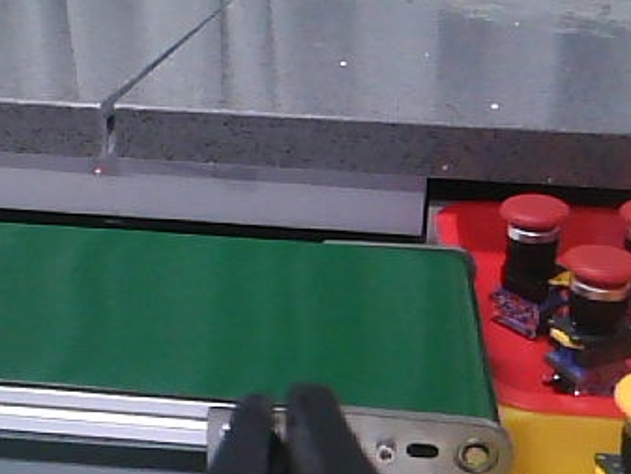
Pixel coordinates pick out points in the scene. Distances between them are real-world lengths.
- point-to-point distance the spot at <40, 300>–the spot at <534, 330>: 28 cm.
- the spot at <498, 424> distance from viewpoint: 35 cm.
- closest to lens, the spot at <324, 190> or the spot at <40, 300>: The spot at <40, 300>.
- the spot at <199, 306> camera distance: 42 cm.
